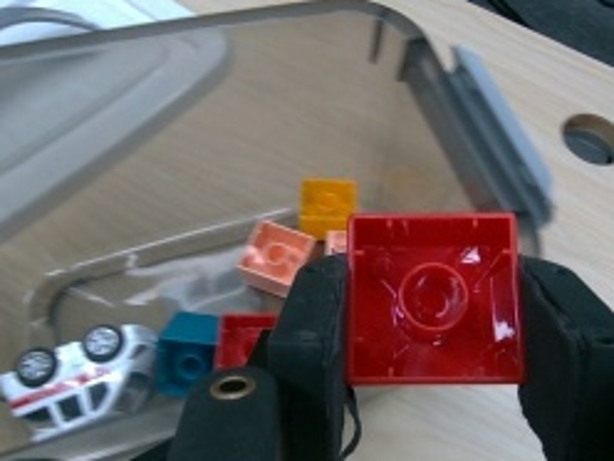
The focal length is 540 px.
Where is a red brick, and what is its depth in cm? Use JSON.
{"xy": [432, 301], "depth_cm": 10.0}
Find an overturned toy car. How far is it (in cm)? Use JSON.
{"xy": [73, 370], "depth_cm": 23.1}
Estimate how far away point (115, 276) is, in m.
0.301
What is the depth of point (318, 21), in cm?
23.3
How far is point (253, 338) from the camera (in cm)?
24.4
